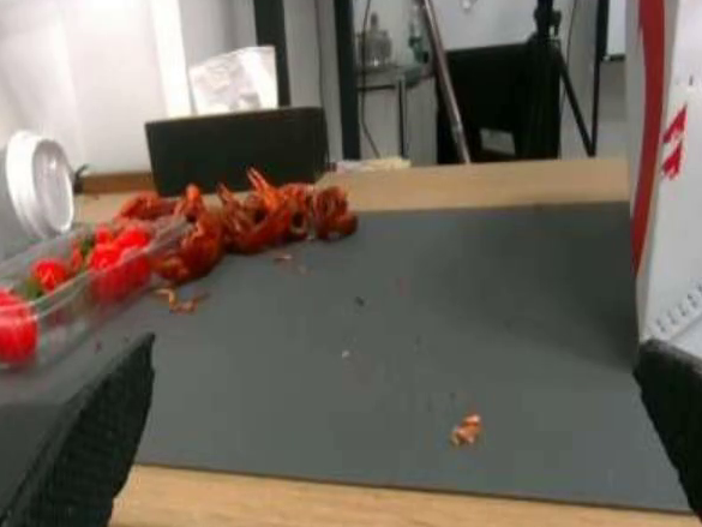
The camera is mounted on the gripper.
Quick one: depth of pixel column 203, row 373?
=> About 31.0 cm from the camera.
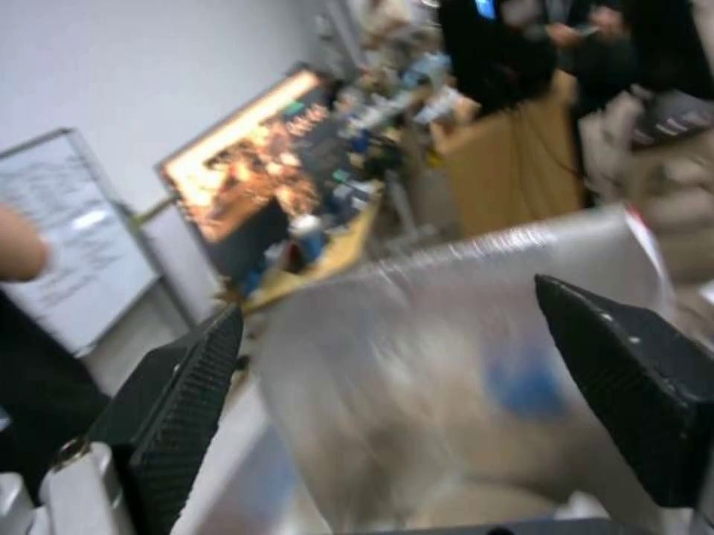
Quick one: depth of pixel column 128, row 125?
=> About 279.9 cm from the camera.
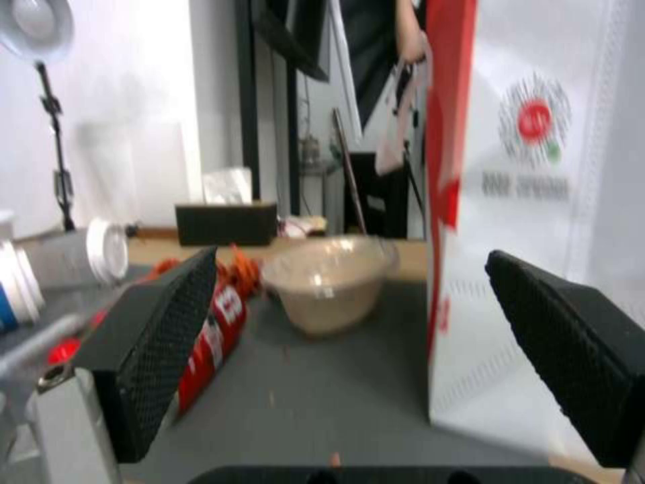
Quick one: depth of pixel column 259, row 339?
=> About 40.9 cm from the camera.
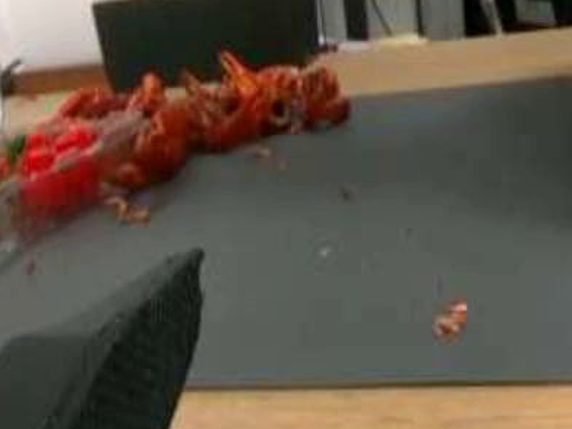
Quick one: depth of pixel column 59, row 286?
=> About 36.9 cm from the camera.
